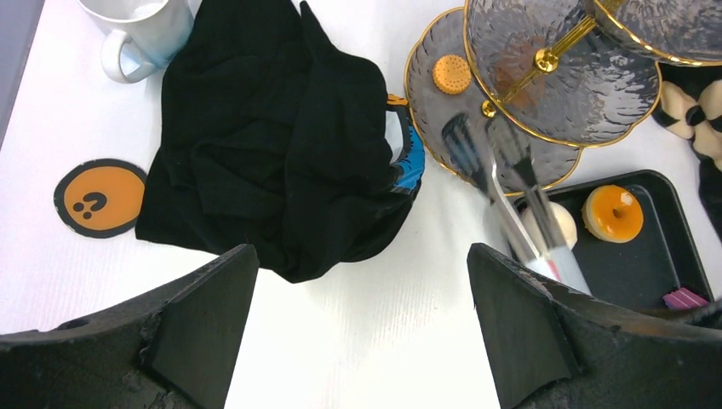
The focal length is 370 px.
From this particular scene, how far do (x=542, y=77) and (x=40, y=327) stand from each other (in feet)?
1.746

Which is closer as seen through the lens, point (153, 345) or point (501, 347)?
point (153, 345)

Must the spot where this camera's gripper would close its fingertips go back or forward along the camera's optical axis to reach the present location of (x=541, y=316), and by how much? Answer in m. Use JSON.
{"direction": "back", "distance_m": 0.061}

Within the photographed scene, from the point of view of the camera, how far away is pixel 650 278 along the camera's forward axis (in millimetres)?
459

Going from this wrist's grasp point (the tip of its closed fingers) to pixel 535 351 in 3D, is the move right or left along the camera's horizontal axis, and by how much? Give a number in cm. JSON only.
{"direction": "right", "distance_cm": 4.4}

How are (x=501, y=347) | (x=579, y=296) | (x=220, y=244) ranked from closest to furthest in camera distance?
(x=579, y=296) → (x=501, y=347) → (x=220, y=244)

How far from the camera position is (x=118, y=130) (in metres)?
0.387

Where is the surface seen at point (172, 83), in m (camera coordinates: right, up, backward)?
(-0.201, 0.126, -0.377)

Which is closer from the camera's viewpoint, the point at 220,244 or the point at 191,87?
the point at 220,244

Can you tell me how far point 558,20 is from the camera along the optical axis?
345 mm

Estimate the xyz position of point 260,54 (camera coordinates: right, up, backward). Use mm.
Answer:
(-117, 166, -400)

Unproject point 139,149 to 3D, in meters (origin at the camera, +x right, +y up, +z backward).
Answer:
(-0.242, 0.060, -0.387)

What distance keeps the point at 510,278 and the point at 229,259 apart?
0.088 metres

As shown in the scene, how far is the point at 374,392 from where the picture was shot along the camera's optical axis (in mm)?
385

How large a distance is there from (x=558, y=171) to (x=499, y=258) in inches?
14.34

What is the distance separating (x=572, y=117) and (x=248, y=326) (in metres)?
0.372

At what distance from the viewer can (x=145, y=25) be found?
1.089 ft

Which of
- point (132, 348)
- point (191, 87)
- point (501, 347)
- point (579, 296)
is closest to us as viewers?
point (132, 348)

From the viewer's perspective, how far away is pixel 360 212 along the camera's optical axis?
0.350 metres

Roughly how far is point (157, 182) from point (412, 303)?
298 millimetres

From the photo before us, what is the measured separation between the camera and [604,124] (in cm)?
32.7

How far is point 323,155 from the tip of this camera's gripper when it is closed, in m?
0.201

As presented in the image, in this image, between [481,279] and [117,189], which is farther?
[117,189]

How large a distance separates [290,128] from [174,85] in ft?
0.441

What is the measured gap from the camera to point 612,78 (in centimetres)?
35.1

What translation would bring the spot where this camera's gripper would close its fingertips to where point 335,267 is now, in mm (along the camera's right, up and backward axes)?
(-32, -48, -251)

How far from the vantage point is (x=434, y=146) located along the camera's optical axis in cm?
42.9
